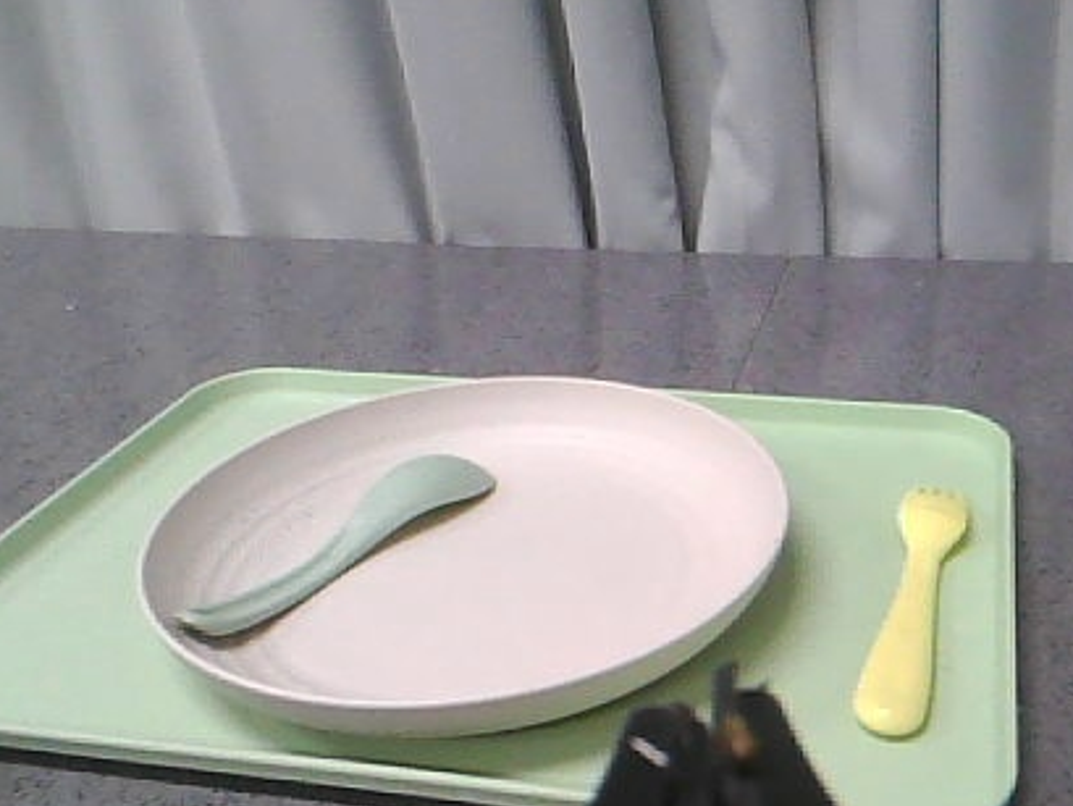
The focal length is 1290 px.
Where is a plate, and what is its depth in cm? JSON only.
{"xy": [623, 542], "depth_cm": 49.4}
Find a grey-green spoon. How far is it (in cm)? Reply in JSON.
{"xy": [423, 484], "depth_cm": 50.9}
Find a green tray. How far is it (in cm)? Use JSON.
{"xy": [27, 649], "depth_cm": 45.2}
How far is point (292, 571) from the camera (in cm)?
46.9
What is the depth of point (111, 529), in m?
0.526
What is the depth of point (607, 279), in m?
0.775
